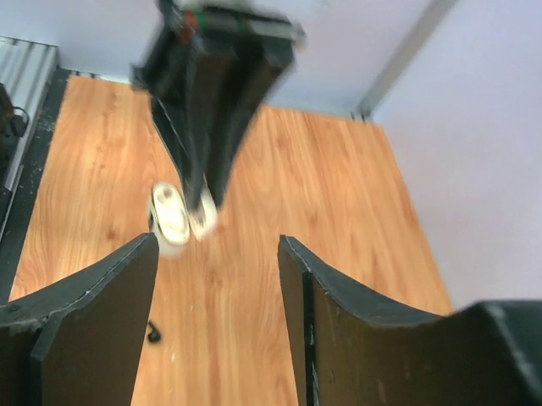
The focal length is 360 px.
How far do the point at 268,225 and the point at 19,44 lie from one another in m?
0.604

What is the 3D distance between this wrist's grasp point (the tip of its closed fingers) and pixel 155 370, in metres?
0.381

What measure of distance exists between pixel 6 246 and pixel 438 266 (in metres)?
0.728

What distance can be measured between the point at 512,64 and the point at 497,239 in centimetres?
28.2

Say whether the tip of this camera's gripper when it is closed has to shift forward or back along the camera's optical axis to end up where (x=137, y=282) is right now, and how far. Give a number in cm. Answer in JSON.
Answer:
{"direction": "back", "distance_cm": 3.1}

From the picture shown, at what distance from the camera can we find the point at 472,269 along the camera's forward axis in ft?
2.142

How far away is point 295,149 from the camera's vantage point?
76.5 cm

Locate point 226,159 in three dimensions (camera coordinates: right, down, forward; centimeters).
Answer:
(-3.0, -2.9, 24.0)

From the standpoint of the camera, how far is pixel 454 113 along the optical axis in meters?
0.716

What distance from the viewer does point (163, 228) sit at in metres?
0.240

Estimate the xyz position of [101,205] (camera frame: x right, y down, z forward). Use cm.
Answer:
(-26.6, 0.5, 54.4)

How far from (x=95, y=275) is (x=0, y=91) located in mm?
477

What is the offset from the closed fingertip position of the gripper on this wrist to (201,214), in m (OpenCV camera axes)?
(-0.027, -0.009, 0.100)

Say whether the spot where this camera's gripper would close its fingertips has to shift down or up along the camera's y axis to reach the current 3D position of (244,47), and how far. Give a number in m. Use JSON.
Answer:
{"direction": "up", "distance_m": 0.100}

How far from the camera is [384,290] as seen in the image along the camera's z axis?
644 mm

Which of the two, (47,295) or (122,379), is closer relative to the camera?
(47,295)

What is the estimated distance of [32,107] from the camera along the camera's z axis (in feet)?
1.959

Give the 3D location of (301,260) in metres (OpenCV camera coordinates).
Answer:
(0.009, 0.017, 0.112)

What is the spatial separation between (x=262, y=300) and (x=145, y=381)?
0.654 feet

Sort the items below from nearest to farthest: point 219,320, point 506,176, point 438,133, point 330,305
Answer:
point 330,305 < point 219,320 < point 506,176 < point 438,133

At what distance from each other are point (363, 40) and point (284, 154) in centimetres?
31.0

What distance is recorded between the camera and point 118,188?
22.48 inches

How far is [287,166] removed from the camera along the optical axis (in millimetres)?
730

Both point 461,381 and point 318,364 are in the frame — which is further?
point 318,364

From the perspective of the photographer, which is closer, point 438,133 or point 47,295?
point 47,295

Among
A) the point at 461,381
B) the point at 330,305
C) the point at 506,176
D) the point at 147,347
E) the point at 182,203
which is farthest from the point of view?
the point at 506,176

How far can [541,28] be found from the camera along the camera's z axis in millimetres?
584
